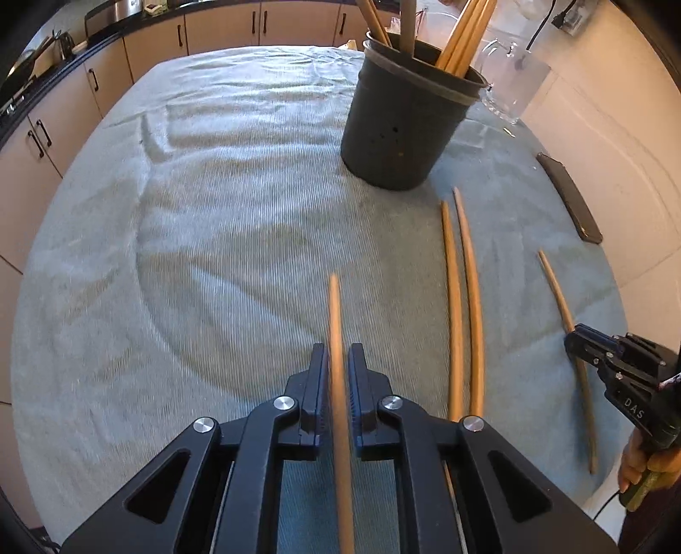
- Is it the case that the wooden chopstick at pixel (335,315) is closer to the camera than pixel (392,444)?
- No.
- pixel (364,432) or pixel (338,310) nearer to camera
- That's pixel (364,432).
- Please compute the straight-line distance between the grey-green cloth at pixel (213,213) and the wooden chopstick at pixel (335,315). [centimetres]
- About 10 cm.
- what's the real distance pixel (364,432) to the dark utensil holder at pixel (400,128)
[centimetres]
- I'd say 16 cm.
